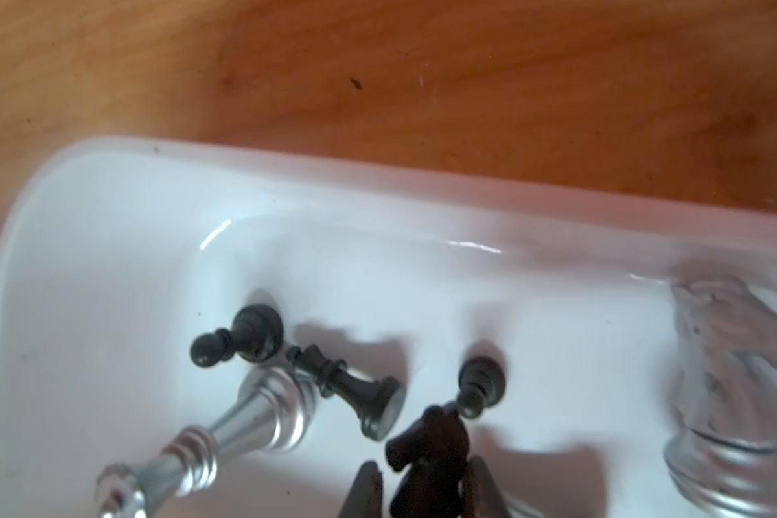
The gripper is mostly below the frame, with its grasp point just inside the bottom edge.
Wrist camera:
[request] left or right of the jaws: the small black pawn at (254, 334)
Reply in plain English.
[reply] The small black pawn at (254, 334)? left.
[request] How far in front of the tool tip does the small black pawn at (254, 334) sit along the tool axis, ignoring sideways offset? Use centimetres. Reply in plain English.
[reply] It's 6.7 cm.
